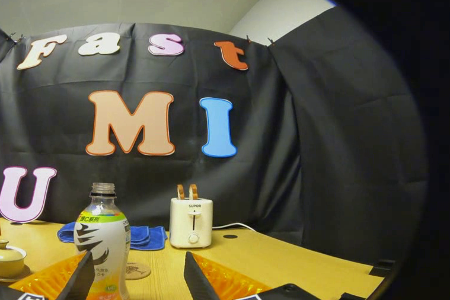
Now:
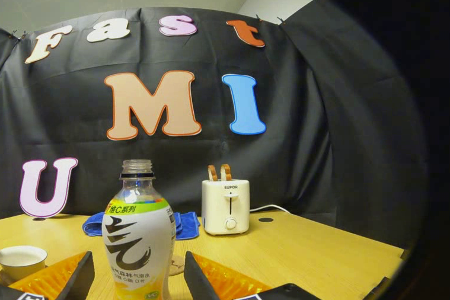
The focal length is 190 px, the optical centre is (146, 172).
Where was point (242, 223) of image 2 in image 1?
[204, 238]
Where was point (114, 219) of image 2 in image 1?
[83, 226]
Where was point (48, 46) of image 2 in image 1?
[41, 54]
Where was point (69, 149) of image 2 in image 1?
[49, 159]
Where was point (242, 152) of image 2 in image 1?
[212, 172]
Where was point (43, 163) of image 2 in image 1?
[23, 171]
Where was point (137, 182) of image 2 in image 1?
[102, 200]
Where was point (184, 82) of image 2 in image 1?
[162, 104]
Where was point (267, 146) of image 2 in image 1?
[236, 169]
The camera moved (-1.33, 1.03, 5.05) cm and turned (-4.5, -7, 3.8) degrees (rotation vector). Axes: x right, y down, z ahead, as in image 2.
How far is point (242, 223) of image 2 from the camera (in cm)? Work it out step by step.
Match in image 1: (204, 238)
Lens distortion: too large to triangulate
Estimated depth ≈ 44.4 cm
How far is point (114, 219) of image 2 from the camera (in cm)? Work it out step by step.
Match in image 1: (83, 226)
Lens distortion: too large to triangulate
Estimated depth ≈ 13.6 cm
